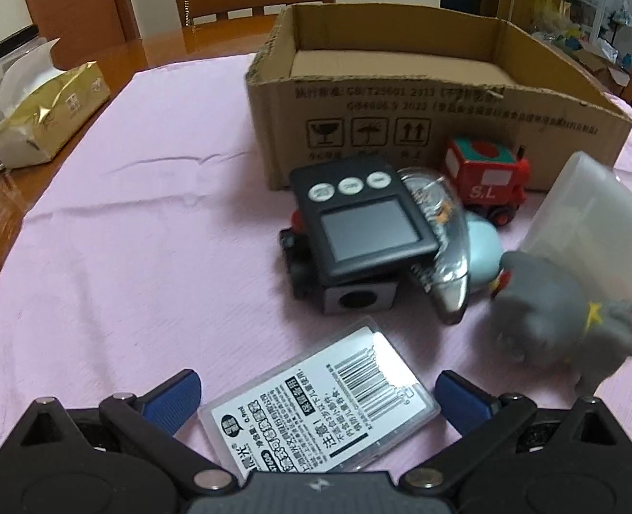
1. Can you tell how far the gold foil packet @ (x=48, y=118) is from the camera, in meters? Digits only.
0.275
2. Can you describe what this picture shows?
A gripper reaches toward a clear case with a barcode label on a pink cloth, with a black device, small toys, a translucent container and an open cardboard box behind it.
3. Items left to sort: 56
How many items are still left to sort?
There are 56 items left to sort.
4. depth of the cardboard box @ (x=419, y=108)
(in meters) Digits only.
0.177
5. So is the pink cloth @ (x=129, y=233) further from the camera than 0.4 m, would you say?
no
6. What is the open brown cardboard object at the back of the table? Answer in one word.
Box
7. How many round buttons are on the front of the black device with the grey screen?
There are three round buttons on it.
